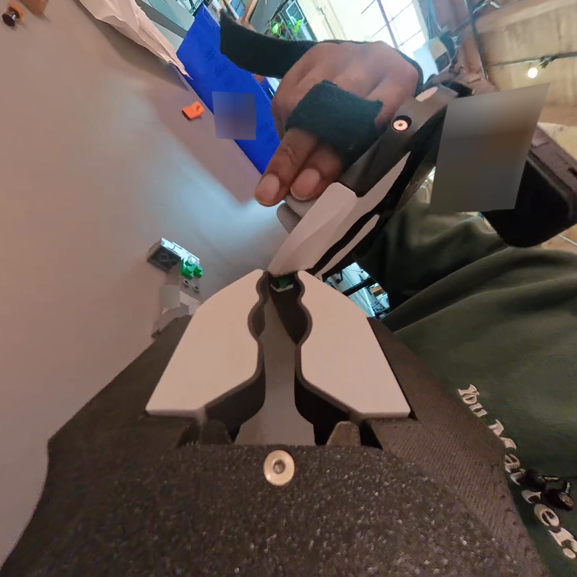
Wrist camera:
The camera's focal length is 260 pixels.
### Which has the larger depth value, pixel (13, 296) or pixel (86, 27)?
Pixel (86, 27).

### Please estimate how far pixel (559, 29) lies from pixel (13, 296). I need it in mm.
About 4824 millimeters.

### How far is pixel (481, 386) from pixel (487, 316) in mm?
About 87 millimeters.

